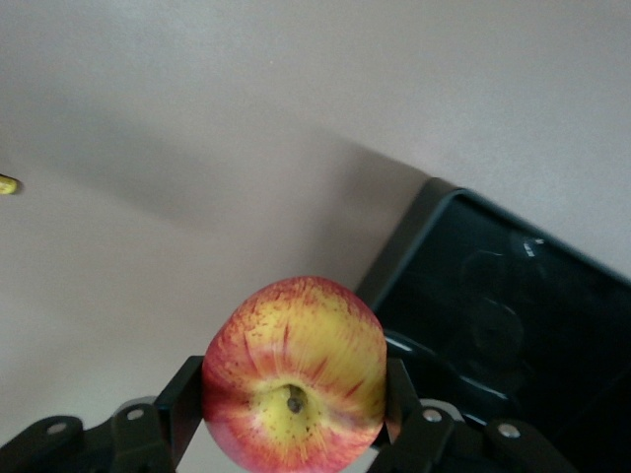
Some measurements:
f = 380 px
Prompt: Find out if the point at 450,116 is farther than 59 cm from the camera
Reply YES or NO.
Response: NO

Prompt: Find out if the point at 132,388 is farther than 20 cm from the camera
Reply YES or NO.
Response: YES

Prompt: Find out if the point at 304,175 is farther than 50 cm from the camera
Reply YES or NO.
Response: NO

